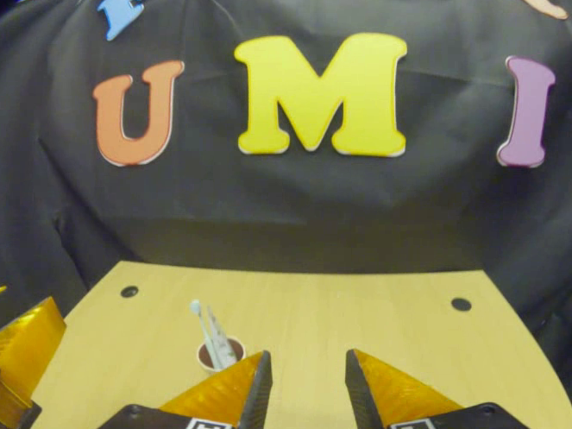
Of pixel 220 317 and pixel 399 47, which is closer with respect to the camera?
pixel 399 47

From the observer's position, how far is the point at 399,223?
61.2cm

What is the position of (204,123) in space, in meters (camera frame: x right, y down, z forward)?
(-0.181, -0.235, 0.593)

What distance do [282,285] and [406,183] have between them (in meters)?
0.422

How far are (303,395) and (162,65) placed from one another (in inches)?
34.03

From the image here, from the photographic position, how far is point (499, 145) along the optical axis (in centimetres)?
50.6

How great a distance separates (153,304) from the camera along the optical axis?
659mm

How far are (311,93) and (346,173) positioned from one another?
0.672 ft

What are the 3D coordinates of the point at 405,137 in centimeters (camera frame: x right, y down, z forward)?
(24.3, -19.0, 54.1)

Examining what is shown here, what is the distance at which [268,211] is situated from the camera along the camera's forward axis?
642mm

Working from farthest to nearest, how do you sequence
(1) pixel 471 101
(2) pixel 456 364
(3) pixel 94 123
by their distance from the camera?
1. (3) pixel 94 123
2. (1) pixel 471 101
3. (2) pixel 456 364

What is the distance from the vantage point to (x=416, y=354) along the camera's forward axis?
0.459 m

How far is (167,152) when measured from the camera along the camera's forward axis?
0.628 metres

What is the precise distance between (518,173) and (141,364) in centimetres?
99.4

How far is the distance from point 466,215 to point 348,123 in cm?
36.5

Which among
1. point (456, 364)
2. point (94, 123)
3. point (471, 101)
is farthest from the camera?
point (94, 123)

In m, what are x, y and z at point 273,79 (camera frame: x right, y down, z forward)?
(-0.031, -0.324, 0.540)

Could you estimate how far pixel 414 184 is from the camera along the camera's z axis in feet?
1.856

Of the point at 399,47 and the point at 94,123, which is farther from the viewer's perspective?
the point at 94,123

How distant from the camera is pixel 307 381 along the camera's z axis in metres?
0.427

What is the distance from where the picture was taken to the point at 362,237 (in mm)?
638

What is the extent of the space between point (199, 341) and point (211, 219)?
0.321 metres

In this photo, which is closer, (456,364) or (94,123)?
(456,364)
